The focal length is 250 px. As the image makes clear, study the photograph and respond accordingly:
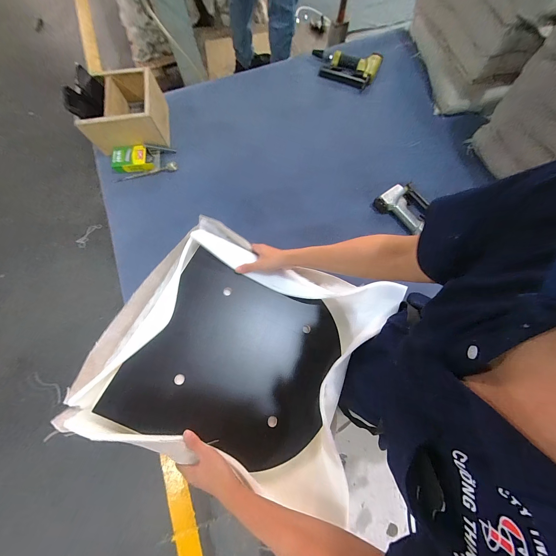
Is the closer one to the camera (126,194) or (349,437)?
(349,437)

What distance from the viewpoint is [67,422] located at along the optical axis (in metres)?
0.46

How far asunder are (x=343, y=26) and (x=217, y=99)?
1271 millimetres

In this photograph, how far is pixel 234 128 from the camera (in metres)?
0.89

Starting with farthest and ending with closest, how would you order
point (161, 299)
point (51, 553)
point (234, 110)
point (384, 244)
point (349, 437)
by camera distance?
point (51, 553)
point (234, 110)
point (349, 437)
point (161, 299)
point (384, 244)

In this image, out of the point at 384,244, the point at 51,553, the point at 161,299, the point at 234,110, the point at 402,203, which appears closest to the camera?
the point at 384,244

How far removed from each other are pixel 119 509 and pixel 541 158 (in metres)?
2.17

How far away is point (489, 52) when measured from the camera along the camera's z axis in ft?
2.31

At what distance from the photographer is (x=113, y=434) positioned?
18.11 inches

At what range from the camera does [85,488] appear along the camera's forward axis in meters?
1.20

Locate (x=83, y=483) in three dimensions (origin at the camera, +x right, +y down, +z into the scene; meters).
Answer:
(-0.960, 1.013, 1.213)

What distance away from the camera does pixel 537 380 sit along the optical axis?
0.17 meters

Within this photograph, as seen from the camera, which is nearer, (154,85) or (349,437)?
(349,437)

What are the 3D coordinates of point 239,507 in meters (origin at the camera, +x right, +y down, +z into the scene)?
(-0.063, 0.379, 0.406)

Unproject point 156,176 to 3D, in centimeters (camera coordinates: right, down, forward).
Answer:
(-40.8, -33.8, 82.1)

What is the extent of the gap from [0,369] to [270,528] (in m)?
1.84

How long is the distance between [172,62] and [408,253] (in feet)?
6.63

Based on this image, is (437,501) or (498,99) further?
(498,99)

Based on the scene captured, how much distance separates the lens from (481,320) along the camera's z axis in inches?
8.28

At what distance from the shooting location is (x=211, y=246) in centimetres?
61.4

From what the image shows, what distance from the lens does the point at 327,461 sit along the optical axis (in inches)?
20.64

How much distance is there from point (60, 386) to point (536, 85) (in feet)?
7.66

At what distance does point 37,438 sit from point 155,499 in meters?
0.69
